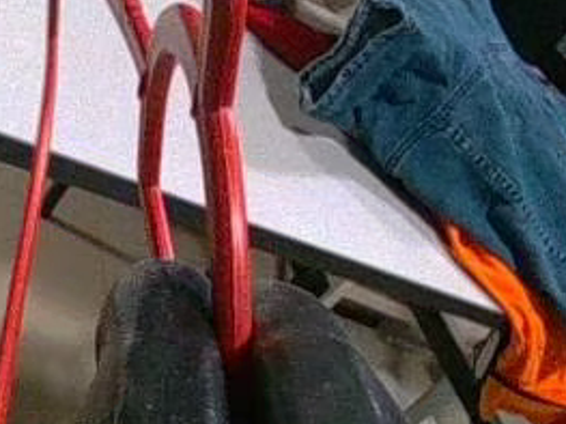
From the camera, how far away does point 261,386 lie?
0.248 feet

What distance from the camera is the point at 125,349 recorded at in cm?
7.6

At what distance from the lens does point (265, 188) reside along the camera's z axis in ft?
1.850

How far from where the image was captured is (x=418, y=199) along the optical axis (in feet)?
2.318

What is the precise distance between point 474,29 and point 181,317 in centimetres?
74.9

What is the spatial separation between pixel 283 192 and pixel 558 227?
24.9cm

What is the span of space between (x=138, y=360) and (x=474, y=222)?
2.124 ft

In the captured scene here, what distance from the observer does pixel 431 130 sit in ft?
2.299

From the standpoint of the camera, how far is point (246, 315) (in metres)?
0.082

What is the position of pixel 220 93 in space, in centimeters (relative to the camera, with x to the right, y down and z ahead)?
(-0.6, -1.1, 8.3)

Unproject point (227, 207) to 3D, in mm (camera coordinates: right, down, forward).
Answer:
(-5, 0, 83)

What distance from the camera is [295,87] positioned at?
0.735 m

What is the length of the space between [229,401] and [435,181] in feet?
2.087

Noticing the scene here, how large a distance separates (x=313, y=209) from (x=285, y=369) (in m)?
0.512

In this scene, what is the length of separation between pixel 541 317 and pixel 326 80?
0.246m

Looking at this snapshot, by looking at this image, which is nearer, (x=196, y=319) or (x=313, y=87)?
(x=196, y=319)

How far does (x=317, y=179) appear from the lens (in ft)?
2.059

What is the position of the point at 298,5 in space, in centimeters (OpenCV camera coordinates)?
(1.1, -17.9, 76.2)

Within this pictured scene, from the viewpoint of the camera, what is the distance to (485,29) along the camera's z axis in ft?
2.728
